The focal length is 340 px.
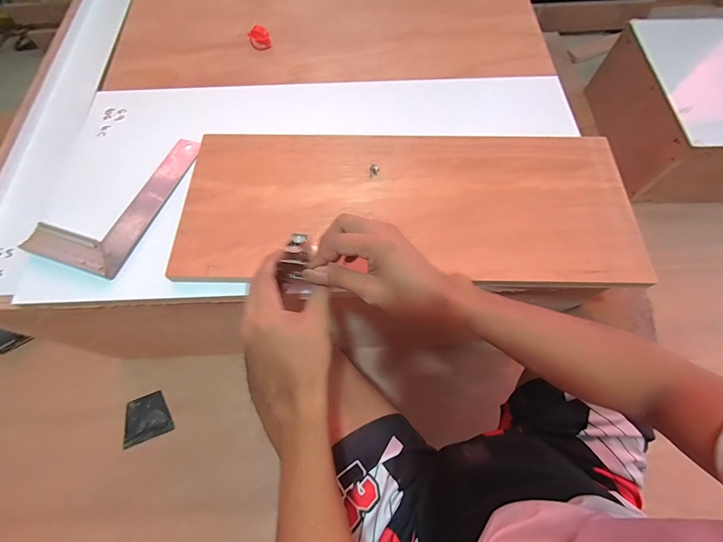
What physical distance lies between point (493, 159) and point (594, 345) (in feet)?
0.966

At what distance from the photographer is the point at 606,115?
1.038 meters

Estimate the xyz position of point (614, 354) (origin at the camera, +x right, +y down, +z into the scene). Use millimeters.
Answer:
(237, 78, 320)

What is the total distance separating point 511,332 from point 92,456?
86.8 cm

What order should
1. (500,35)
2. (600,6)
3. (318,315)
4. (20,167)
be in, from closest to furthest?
(318,315)
(20,167)
(500,35)
(600,6)

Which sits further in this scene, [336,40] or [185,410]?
[185,410]

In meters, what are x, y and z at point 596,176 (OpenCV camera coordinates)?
(0.336, -0.135, 0.489)

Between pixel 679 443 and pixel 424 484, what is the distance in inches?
10.33

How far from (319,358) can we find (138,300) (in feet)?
0.933

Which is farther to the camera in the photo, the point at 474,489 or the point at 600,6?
the point at 600,6

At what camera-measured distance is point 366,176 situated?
0.497 metres

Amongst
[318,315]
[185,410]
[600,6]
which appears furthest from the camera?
[600,6]

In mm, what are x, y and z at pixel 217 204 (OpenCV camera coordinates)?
(-201, -93, 477)

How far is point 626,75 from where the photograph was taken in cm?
94.5

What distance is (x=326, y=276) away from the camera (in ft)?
1.115

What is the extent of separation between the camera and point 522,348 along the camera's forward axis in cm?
34.1

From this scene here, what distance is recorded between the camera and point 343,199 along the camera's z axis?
47.8cm

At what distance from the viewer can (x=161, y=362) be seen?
0.790 metres

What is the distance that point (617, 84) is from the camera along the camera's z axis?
98.2 centimetres

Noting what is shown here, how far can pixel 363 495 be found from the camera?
419 mm

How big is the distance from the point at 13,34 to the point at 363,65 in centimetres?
176.5

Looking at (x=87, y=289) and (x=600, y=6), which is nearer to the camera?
(x=87, y=289)

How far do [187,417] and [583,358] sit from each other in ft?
2.576
